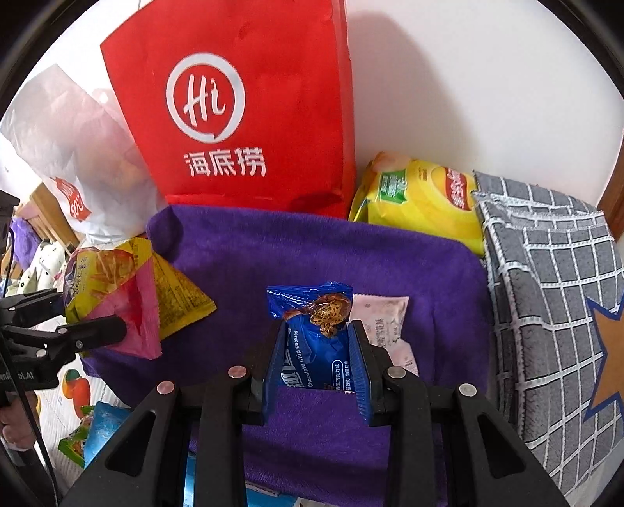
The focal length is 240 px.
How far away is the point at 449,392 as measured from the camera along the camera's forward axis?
67mm

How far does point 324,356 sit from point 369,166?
0.213 metres

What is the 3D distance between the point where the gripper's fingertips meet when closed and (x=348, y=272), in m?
0.087

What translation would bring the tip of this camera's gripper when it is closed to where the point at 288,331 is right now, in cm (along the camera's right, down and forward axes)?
(-1.5, -0.3, -1.2)

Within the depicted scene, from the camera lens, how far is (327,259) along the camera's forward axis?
21.6 cm

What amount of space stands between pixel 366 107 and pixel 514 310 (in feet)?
0.814

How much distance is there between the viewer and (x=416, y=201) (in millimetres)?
205

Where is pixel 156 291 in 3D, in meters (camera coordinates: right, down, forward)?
(-0.130, 0.022, 0.164)

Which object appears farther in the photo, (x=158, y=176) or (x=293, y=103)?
(x=158, y=176)

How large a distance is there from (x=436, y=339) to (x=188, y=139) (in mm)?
271

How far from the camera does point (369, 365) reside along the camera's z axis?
82 mm

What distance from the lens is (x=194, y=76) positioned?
12.4cm

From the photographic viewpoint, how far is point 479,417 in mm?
51

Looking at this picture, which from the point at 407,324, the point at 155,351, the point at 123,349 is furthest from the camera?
the point at 407,324

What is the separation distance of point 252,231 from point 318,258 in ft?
0.238

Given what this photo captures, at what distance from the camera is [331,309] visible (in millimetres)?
122

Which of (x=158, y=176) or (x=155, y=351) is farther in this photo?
(x=158, y=176)

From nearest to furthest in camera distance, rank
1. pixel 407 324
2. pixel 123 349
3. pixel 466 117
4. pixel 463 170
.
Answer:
pixel 123 349
pixel 407 324
pixel 466 117
pixel 463 170

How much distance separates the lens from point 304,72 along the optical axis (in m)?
0.116

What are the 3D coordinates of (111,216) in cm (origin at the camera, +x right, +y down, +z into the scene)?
(-27.5, -6.6, 23.1)

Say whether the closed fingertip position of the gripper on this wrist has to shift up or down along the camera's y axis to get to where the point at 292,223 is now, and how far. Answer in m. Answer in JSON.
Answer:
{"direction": "up", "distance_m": 0.075}

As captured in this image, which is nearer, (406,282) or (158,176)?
(406,282)

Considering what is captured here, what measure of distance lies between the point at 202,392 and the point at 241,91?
7.15 inches

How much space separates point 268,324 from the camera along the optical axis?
7.34 inches

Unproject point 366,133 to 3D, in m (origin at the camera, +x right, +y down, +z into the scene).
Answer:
(0.059, -0.157, 0.253)

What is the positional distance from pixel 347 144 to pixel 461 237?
132 millimetres

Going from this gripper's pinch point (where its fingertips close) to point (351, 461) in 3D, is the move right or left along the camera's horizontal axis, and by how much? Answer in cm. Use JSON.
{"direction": "right", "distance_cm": 2.2}
